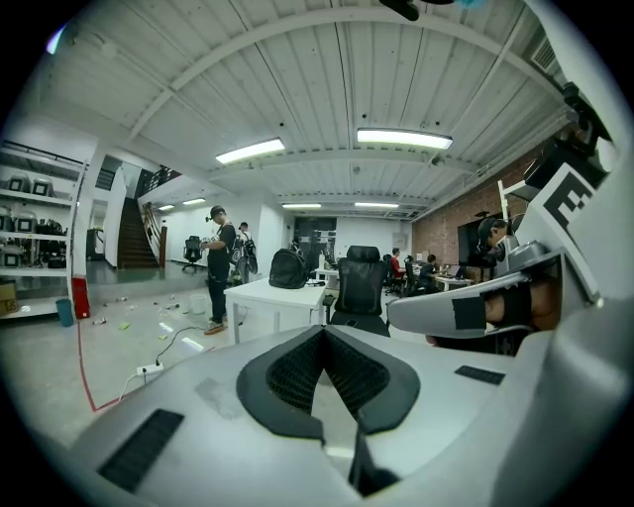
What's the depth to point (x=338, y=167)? 2.89m
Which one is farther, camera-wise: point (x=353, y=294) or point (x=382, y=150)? Point (x=382, y=150)
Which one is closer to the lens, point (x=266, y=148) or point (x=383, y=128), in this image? Point (x=383, y=128)
